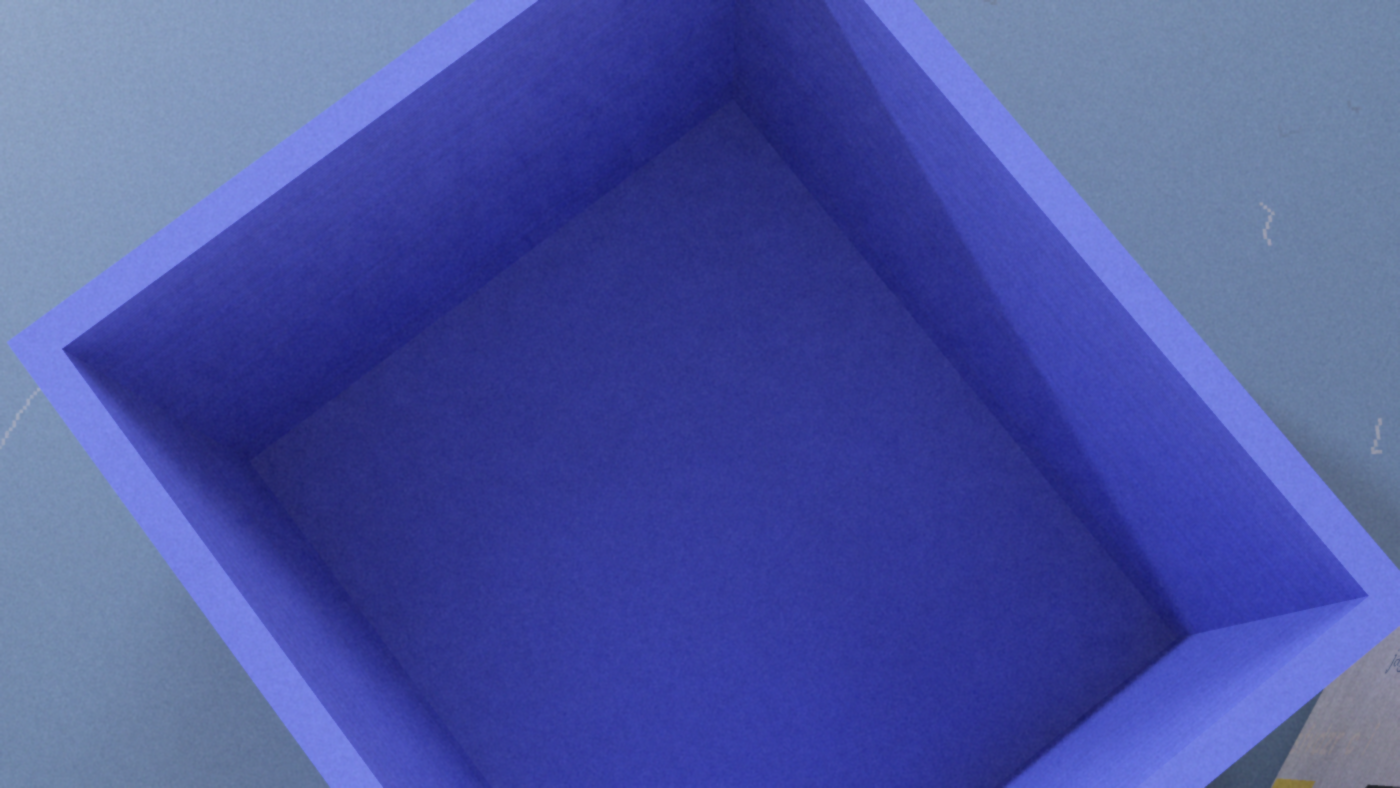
1. Pixel (340,642) is how far from the camera? A rough figure will do.
23 centimetres
2. From pixel (810,194), how far is pixel (760,6)? A rough figure will do.
5 centimetres
3. Could you check which is nearer to the camera, pixel (760,6) or pixel (724,193)?
Pixel (760,6)
4. How far is pixel (1310,137) from me, looking through this camera? A rough figure will do.
29 centimetres
5. For this image, determine the depth of pixel (653,47). A rough figure will do.
24 centimetres
6. Depth of pixel (977,332) from the viewer? A rough figure will do.
25 centimetres
7. Estimate how far pixel (977,332) lies from pixel (724,193) in the physical scene. A rough figure will do.
5 centimetres
